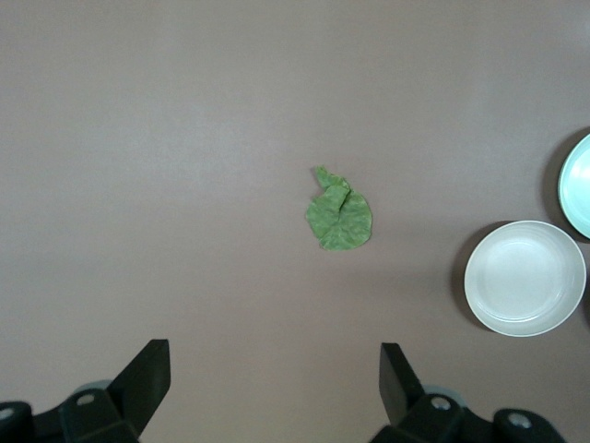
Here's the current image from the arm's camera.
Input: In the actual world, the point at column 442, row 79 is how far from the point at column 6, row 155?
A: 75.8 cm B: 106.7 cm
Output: A
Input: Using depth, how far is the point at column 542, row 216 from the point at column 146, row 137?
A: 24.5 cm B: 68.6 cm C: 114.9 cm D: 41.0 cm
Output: B
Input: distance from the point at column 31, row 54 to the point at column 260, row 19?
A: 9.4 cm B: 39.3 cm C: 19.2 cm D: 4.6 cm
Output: B
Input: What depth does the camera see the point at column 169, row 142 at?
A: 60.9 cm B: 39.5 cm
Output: A
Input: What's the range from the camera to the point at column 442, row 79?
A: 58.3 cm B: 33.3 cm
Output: A
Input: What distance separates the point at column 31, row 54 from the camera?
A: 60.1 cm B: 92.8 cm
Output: A
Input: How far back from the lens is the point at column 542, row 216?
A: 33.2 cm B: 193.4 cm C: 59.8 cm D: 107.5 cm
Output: C
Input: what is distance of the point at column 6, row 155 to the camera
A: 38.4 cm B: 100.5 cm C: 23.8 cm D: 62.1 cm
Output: D
